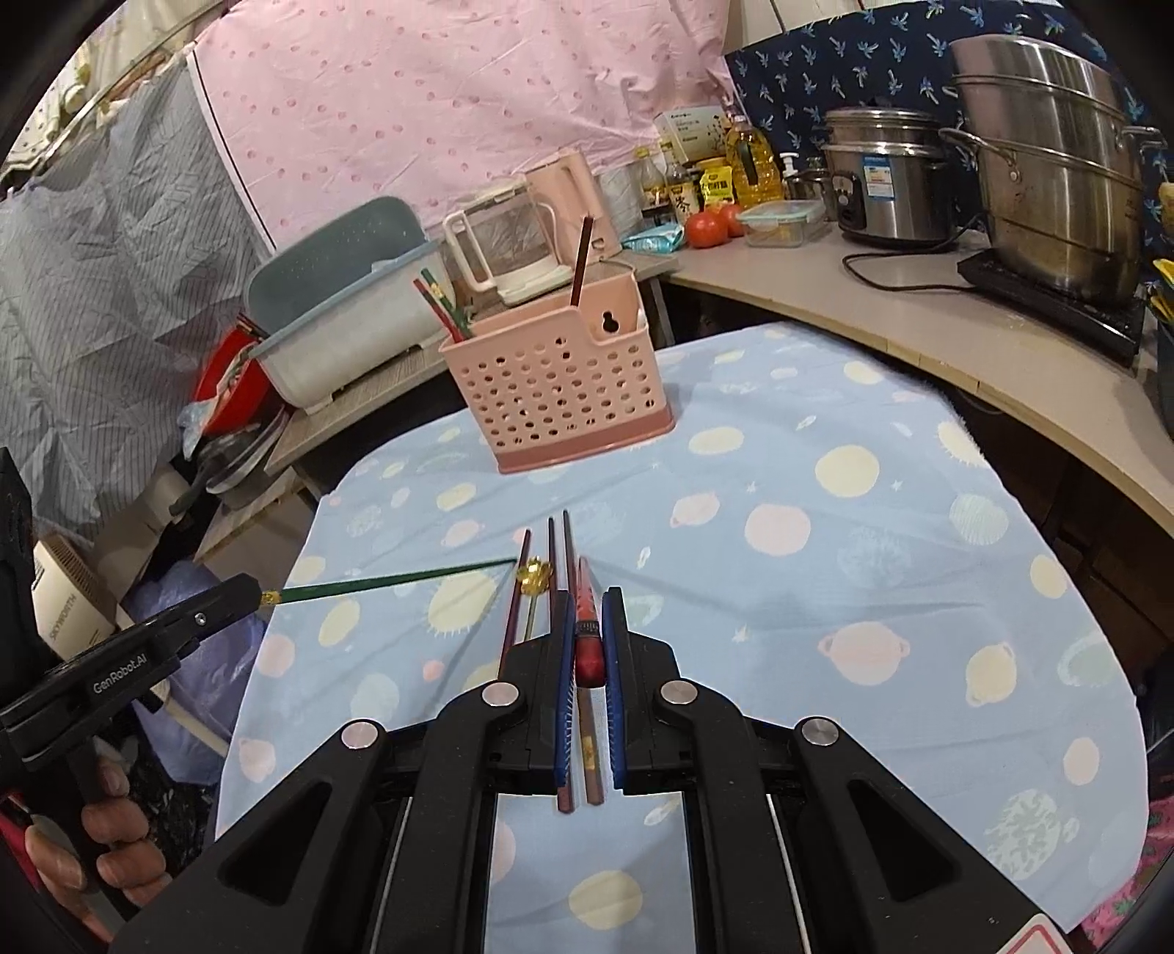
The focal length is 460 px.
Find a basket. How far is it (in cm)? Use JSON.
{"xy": [556, 382], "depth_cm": 39.4}
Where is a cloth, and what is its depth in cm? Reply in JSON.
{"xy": [825, 548], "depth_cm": 26.6}
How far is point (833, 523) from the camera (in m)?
0.277
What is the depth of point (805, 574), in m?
0.258
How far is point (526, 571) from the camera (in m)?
0.329
